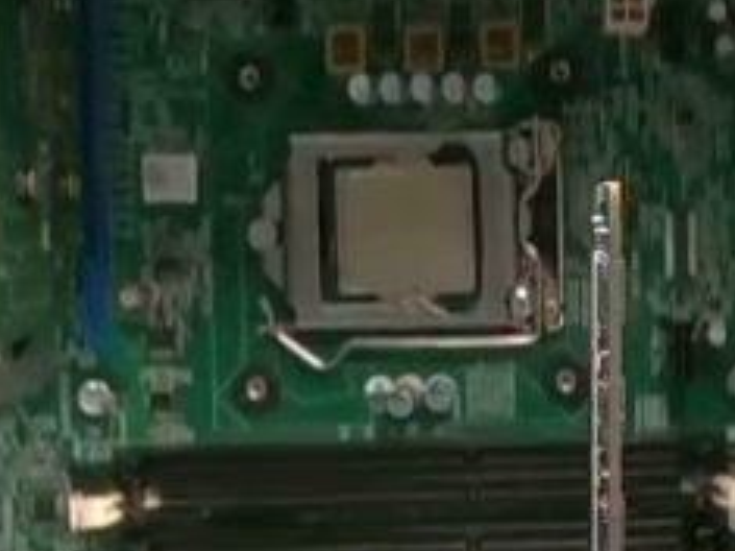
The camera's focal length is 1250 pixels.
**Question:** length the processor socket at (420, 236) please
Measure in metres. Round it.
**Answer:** 0.07

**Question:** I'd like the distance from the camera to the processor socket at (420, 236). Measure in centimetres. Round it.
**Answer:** 30

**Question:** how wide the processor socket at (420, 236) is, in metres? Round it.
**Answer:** 0.05

